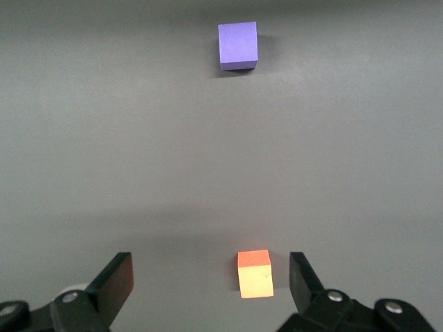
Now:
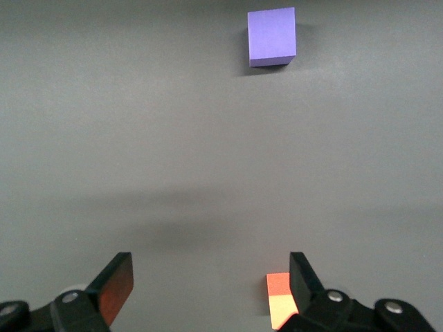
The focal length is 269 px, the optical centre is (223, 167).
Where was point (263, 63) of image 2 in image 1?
[232, 66]
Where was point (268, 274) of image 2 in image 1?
[240, 252]
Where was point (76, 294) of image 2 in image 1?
on the gripper
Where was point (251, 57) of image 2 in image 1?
[221, 61]
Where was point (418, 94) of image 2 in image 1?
[361, 95]
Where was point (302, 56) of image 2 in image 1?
[265, 62]
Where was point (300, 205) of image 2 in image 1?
[266, 190]
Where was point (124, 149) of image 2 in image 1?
[112, 140]
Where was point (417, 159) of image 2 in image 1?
[363, 150]
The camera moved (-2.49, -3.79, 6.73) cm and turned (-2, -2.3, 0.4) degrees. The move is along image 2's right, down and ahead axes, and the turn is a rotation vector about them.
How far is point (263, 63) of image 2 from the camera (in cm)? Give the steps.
Same point in image 1: (232, 66)
Lens distortion: small
With the camera's turn undone = (232, 66) rotated by (2, 2.3, -0.4) degrees = (242, 55)
Shift in x = 242 - 263 = -21 px
Pixels from centre = 242 - 223 = 19 px
Depth = (focal length · move right - pixels from centre · move ahead) / shift = (269 · (-2.49) - 19 · 6.73) / (-21) = (-669.81 - 127.87) / (-21) = -797.68 / (-21) = 38.0 cm
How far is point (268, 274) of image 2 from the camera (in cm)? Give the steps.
Same point in image 1: (240, 252)
Lens distortion: small
With the camera's turn undone = (240, 252) rotated by (2, 2.3, -0.4) degrees = (251, 242)
Shift in y = 242 - 274 = -32 px
Pixels from centre = 242 - 167 = 75 px
Depth = (focal length · move down - pixels from centre · move ahead) / shift = (269 · (-3.79) - 75 · 6.73) / (-32) = (-1019.51 - 504.75) / (-32) = -1524.26 / (-32) = 47.6 cm
